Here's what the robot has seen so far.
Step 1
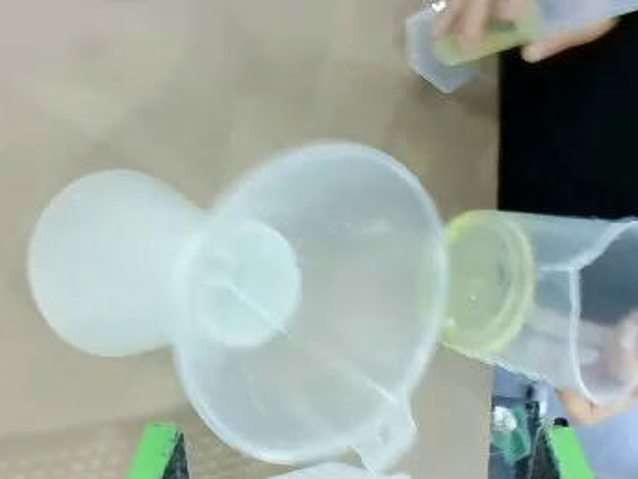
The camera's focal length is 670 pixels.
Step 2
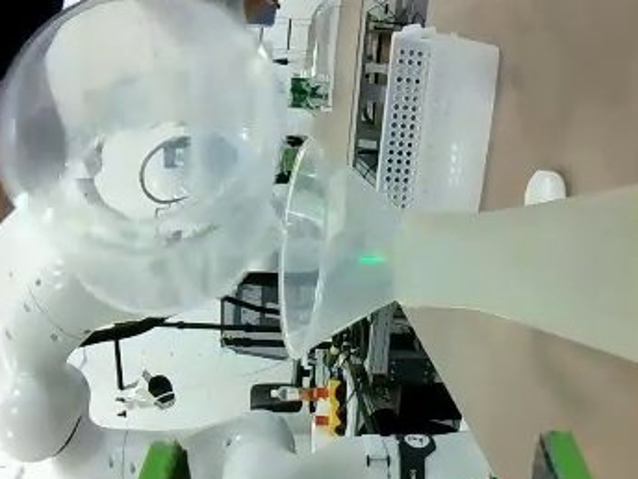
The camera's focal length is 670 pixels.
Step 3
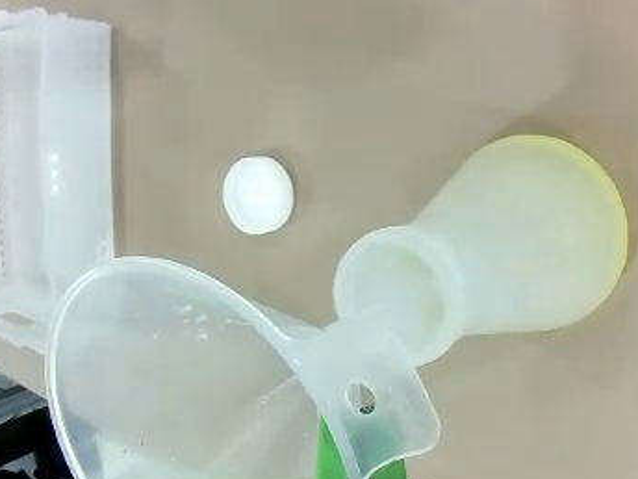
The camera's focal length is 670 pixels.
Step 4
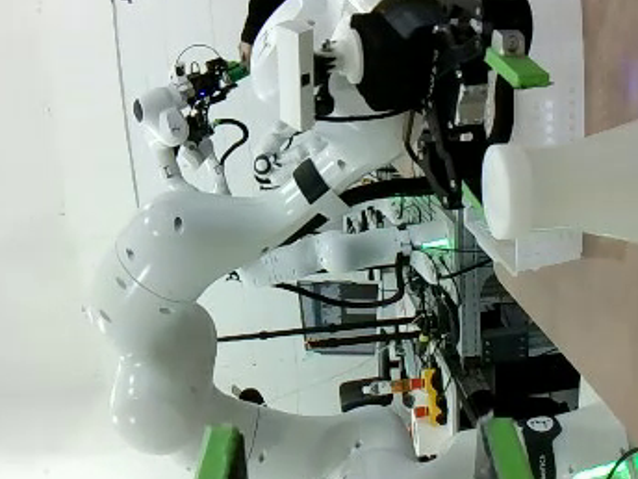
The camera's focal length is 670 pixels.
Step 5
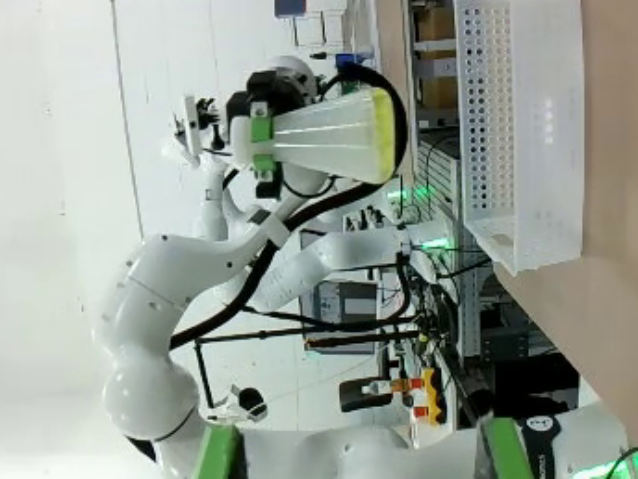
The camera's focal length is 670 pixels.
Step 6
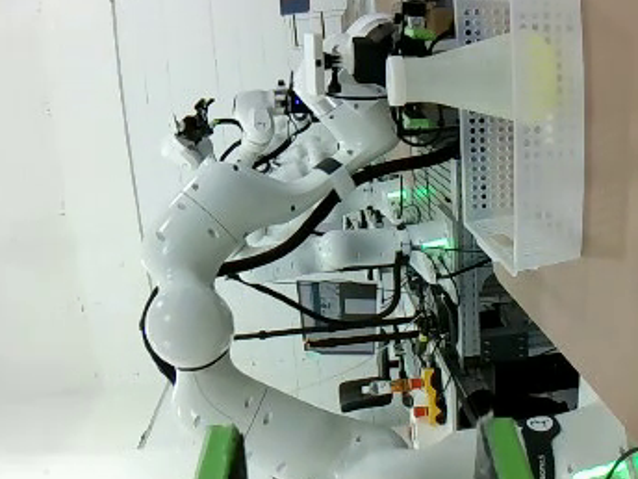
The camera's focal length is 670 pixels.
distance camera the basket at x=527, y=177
24.5 inches
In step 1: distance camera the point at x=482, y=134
21.7 inches
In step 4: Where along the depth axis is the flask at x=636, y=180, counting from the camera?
14.3 inches
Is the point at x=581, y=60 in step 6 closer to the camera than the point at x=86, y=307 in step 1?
No
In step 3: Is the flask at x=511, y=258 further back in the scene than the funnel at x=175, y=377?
Yes
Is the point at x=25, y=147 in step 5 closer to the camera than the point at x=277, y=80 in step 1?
No
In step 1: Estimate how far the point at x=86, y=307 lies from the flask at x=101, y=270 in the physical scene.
0.9 inches
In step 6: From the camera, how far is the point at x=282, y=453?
31.8 inches
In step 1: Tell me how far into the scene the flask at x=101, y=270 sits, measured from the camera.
14.7 inches
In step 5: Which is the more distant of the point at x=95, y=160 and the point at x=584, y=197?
The point at x=95, y=160
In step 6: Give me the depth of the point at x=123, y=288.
170.8 inches
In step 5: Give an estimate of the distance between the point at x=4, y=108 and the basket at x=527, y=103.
158.9 inches
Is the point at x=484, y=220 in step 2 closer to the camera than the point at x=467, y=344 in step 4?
Yes
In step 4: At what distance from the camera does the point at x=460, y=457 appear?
31.9 inches
